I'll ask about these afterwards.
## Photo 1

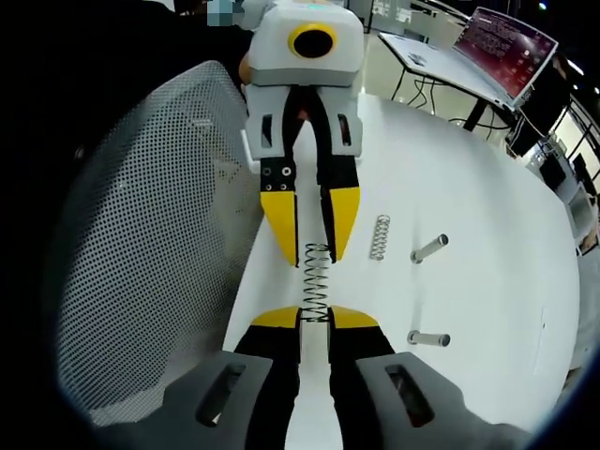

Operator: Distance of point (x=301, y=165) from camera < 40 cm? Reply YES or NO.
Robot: YES
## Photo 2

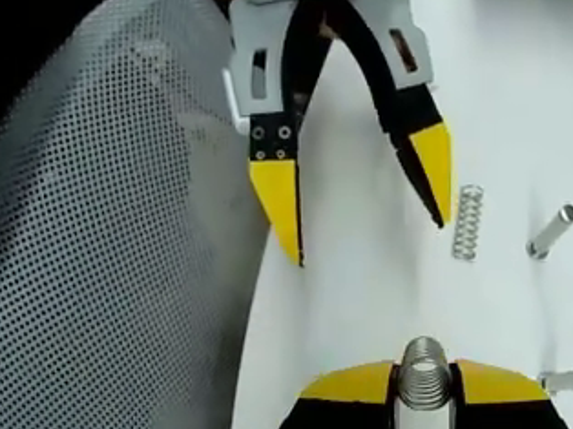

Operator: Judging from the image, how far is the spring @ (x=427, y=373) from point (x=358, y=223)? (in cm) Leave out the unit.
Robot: 16.2
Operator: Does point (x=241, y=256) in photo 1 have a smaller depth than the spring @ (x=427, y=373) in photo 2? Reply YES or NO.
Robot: NO
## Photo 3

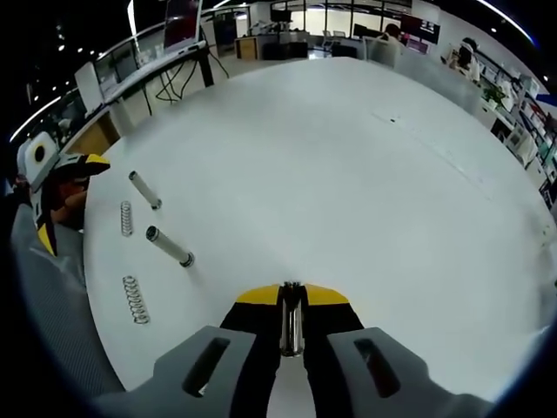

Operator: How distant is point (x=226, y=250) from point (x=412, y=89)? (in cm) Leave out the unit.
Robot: 78.8
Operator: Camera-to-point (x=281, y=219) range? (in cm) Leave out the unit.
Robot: 17.6
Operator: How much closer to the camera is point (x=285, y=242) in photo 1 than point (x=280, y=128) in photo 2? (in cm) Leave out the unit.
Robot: 4.9
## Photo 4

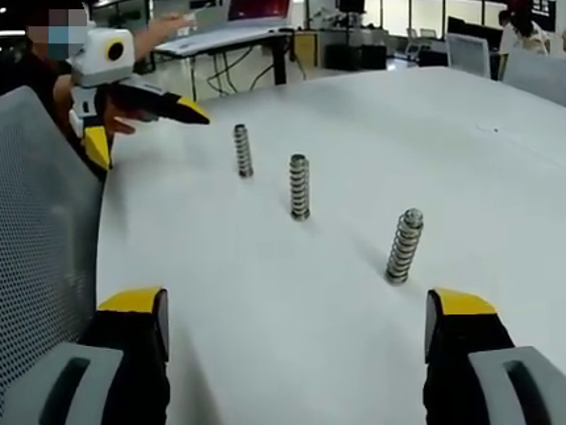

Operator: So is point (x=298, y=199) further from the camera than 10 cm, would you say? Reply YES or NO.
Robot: YES
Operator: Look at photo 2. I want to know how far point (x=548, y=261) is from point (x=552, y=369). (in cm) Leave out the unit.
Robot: 7.5
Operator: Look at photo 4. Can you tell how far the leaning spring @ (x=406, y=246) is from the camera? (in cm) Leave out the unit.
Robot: 16.1
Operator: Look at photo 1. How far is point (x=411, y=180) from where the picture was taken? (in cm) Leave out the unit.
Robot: 26.2
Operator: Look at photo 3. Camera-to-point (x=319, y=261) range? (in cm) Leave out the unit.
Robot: 15.0
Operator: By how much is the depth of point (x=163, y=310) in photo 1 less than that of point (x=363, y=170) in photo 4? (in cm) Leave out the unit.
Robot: 16.6
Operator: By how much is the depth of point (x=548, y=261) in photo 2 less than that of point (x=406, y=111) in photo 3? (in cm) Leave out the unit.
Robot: 11.0
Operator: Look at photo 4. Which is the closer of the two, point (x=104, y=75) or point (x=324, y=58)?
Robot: point (x=104, y=75)
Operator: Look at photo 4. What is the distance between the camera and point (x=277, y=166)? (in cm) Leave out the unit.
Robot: 32.4
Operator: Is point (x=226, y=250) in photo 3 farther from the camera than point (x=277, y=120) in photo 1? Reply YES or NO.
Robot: YES
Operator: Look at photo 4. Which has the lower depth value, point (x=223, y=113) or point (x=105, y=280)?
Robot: point (x=105, y=280)
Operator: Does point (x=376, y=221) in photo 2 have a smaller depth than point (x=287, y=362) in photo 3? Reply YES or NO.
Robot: NO
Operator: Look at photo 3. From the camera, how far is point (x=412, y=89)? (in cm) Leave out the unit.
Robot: 46.8
